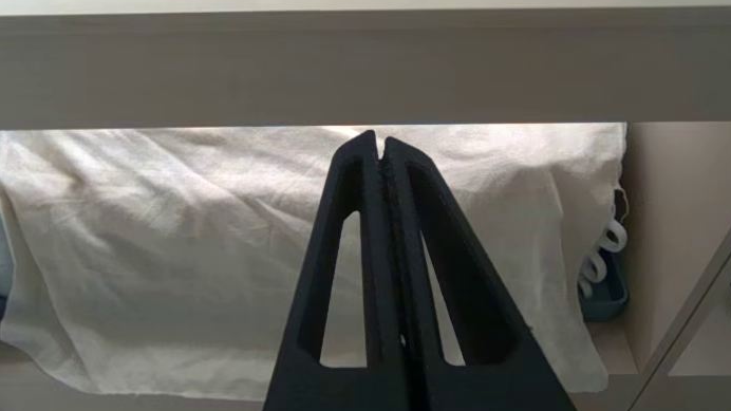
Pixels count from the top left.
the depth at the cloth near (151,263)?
79.2 cm
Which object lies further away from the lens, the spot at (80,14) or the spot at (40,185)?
The spot at (40,185)
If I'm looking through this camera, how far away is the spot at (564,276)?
79.3 cm
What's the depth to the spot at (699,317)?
73.9 cm
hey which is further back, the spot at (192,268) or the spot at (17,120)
The spot at (192,268)
